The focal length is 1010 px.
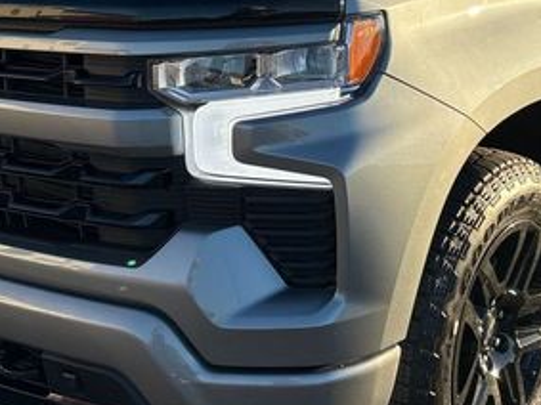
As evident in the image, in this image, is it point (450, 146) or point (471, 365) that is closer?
point (450, 146)

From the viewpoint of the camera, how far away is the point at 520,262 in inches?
104

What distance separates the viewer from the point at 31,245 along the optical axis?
2.11 m

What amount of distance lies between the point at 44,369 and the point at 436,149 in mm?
940

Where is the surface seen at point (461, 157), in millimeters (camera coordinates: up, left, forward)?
(97, -414, 2169)

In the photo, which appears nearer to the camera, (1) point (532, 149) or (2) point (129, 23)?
(2) point (129, 23)

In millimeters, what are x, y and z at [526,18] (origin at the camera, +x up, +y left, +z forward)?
(454, -632, 2446)

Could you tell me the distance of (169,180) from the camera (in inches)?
77.6

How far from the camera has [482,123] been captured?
2227 millimetres

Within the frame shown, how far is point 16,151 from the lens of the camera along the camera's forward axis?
7.03 feet

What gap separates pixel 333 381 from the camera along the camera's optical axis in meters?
1.98

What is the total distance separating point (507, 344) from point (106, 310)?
119cm

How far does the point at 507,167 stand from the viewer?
2.42 metres

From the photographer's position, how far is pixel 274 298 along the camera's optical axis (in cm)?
194

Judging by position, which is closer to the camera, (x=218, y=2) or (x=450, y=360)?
(x=218, y=2)

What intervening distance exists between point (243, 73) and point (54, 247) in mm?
541

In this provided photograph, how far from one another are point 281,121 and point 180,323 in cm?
43

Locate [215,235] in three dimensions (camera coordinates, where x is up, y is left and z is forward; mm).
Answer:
(-63, 105, 1937)

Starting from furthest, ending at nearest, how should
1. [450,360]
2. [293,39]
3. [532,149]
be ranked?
[532,149] → [450,360] → [293,39]

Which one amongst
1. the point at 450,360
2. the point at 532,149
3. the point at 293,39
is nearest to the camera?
the point at 293,39

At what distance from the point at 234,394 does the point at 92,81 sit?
0.67 m

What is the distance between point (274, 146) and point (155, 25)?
1.07 ft

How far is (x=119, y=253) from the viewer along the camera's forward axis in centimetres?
202
